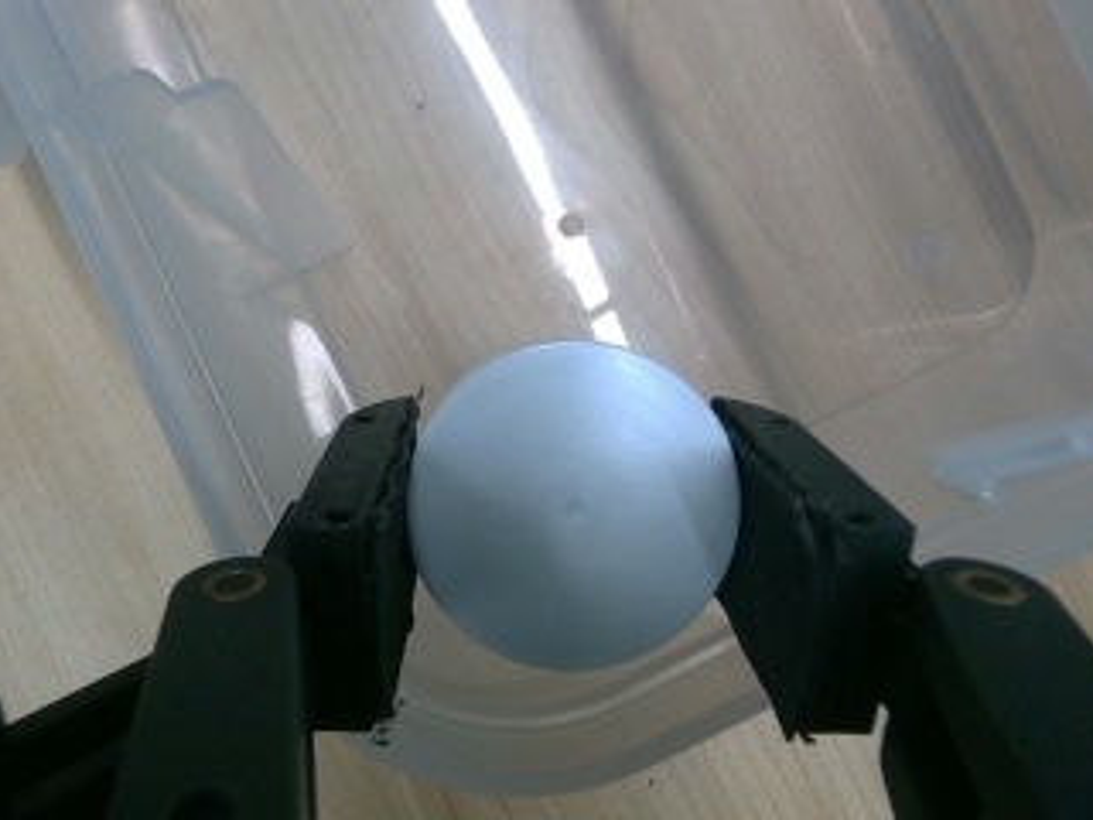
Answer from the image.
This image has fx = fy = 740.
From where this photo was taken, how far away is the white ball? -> Roughly 3.3 inches
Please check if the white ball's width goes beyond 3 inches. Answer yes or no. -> No
